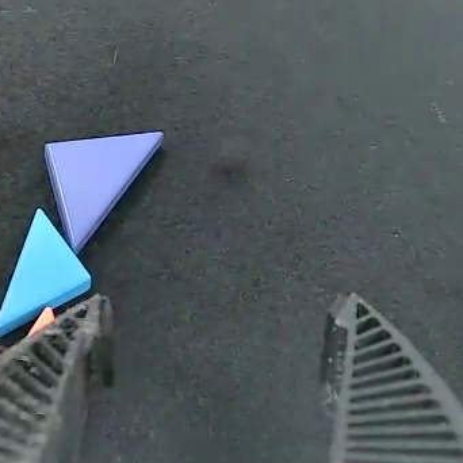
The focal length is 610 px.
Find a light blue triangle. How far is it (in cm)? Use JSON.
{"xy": [45, 276], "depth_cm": 19.3}
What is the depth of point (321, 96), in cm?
27.3
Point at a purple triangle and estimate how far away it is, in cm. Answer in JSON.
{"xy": [98, 175], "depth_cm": 21.9}
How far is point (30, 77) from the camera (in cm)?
25.2
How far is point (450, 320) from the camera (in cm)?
21.7
